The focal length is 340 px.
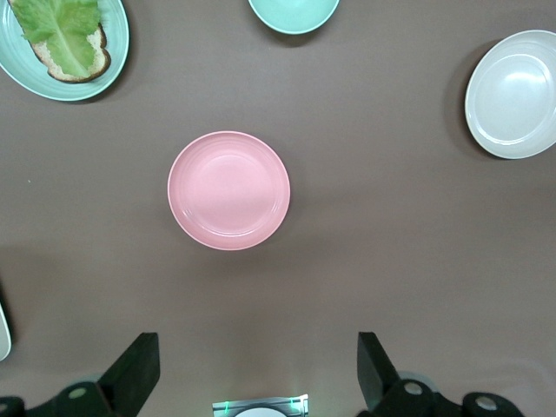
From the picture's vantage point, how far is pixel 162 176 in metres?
0.560

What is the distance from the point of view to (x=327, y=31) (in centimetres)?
51.6

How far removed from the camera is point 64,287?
23.56 inches

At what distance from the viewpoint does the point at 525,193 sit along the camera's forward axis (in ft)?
1.970

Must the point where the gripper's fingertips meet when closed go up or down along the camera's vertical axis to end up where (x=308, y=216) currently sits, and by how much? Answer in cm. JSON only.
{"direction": "up", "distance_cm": 5.4}

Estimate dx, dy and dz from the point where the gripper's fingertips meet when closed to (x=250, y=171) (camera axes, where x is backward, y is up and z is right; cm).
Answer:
(-39.7, 13.0, -4.0)

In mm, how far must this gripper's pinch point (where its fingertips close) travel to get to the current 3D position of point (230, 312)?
488

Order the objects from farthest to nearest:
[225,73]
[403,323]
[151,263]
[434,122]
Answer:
1. [403,323]
2. [151,263]
3. [434,122]
4. [225,73]

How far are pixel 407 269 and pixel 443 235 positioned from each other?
0.089 meters

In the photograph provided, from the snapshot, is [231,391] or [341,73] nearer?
[341,73]

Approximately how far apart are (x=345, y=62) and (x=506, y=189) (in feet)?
1.201

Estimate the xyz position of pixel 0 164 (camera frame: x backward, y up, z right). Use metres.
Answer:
(-0.539, 0.077, -0.453)

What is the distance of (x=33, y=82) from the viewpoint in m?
0.497

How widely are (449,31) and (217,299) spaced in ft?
1.950

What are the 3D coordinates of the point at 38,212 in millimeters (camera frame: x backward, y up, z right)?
(-562, 0, -408)

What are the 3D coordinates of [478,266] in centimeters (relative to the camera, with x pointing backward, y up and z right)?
(-63.2, -10.2, 37.4)

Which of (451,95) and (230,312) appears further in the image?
(230,312)

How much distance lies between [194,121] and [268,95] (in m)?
0.126

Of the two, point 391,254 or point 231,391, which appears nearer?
point 391,254

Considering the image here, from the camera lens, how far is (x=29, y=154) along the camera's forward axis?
0.538m

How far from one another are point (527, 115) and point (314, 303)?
19.19 inches

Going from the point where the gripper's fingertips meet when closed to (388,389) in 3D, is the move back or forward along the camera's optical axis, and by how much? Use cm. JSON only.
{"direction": "back", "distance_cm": 5.5}

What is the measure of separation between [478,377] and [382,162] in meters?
0.509

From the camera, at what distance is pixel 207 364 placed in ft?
2.144

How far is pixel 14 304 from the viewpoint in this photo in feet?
1.973

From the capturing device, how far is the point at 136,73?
0.517m

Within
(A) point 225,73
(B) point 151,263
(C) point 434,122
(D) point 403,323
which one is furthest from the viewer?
(D) point 403,323
